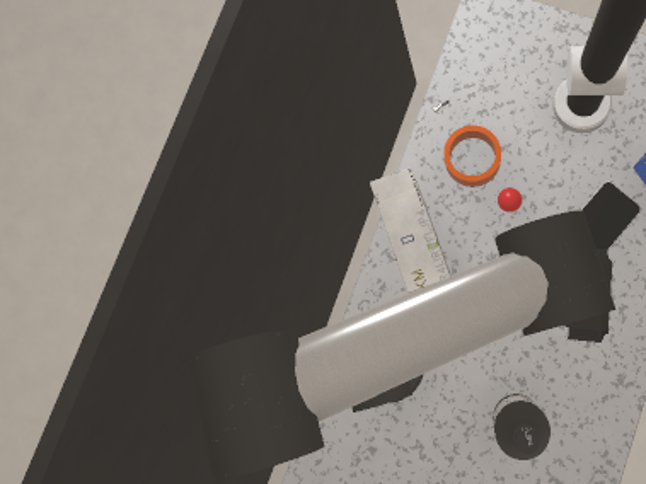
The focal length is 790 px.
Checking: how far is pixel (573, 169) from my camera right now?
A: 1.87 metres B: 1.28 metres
B
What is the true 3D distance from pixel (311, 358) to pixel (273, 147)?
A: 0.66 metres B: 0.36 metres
A
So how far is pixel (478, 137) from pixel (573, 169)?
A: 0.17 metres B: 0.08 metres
A
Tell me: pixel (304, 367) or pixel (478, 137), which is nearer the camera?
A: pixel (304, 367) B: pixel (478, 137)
A
